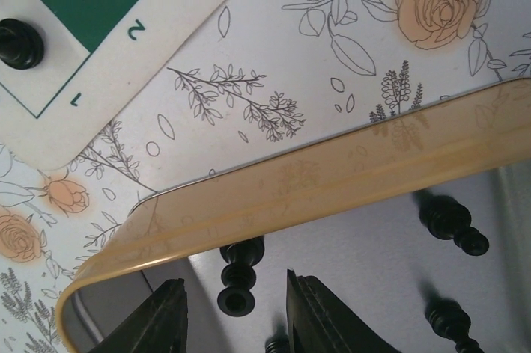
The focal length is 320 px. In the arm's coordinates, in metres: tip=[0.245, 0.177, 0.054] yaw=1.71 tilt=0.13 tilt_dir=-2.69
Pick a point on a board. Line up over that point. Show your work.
Board: pixel (44, 106)
Spot straight below the gripper: (245, 270)
Offset right in the picture ≈ -0.083 m
Offset up in the picture ≈ 0.053 m
Picture right, in the arm's axes = (cos(yaw), sin(yaw)) = (cos(1.71), sin(1.71)) = (-0.139, 0.990)
Picture up, in the arm's axes = (-sin(yaw), cos(yaw)) = (-0.990, -0.139)
Move = offset right × picture right + offset up × picture up = -0.083 × (-0.139, 0.990) + 0.053 × (-0.990, -0.139) = (-0.041, -0.090) m
Goal = tip + move = (0.245, 0.177) + (-0.041, -0.090) = (0.204, 0.087) m
Length of the move = √((-0.041)² + (-0.090)²) = 0.099 m
Lined up already (within 0.02 m)? 0.099 ≥ 0.02, so no
